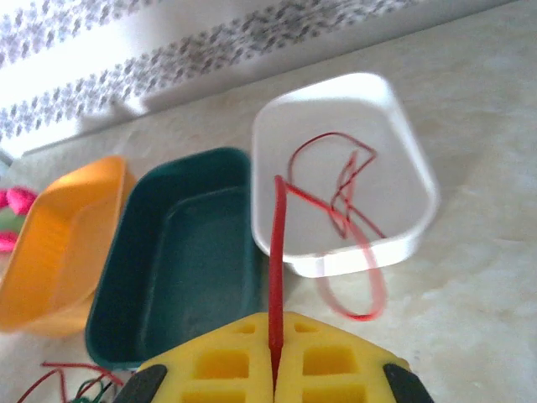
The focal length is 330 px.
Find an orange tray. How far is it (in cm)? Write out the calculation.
Position in the image: (59, 256)
Opposite edges: (32, 333), (92, 162)
Size in pixels = √((92 - 32)² + (333 - 162)²) = 181 px
Physical size ≈ 24.4 cm
Depth = focal length · physical size / size in pixels = 330 · 24.4 / 181 = 44.5 cm
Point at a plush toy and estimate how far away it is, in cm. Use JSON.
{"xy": [18, 199], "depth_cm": 48.8}
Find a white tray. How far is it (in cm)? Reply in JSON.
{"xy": [396, 193], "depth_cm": 34.9}
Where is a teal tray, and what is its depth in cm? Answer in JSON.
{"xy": [181, 277], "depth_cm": 38.3}
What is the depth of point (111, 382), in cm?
33.6
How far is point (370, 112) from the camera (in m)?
0.413
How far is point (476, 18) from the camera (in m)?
0.484
